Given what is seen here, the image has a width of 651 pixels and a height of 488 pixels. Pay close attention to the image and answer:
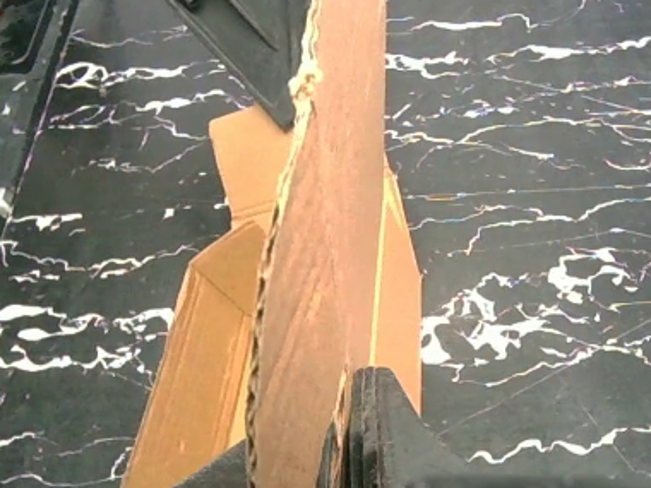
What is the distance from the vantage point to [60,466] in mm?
314

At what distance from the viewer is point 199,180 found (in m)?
0.420

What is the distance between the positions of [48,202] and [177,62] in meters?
0.140

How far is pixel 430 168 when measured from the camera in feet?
1.332

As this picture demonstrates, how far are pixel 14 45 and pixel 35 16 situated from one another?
3.5 cm

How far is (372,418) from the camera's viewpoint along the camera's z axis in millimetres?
104

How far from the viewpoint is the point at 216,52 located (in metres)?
0.337

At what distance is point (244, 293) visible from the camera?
0.332 meters

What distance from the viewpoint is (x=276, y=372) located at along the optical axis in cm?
7.1

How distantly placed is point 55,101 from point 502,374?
350 mm

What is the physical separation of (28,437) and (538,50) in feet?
1.285

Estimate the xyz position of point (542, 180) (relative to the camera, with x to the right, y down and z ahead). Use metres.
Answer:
(0.128, -0.037, 0.392)

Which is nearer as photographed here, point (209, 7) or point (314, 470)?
point (314, 470)

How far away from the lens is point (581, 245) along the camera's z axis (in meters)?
0.360

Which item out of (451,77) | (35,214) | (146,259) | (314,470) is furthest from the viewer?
(451,77)

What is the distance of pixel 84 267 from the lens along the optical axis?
15.23 inches

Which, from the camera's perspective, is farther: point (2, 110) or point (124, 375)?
point (2, 110)

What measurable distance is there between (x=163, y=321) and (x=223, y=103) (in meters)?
0.169

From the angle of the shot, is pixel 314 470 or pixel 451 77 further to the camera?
pixel 451 77

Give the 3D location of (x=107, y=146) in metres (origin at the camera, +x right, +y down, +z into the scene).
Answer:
(-0.137, -0.061, 0.447)

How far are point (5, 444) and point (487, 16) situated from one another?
410mm

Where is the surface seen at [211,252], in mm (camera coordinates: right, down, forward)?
(-52, 5, 320)

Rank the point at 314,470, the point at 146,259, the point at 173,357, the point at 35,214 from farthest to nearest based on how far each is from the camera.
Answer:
1. the point at 35,214
2. the point at 146,259
3. the point at 173,357
4. the point at 314,470
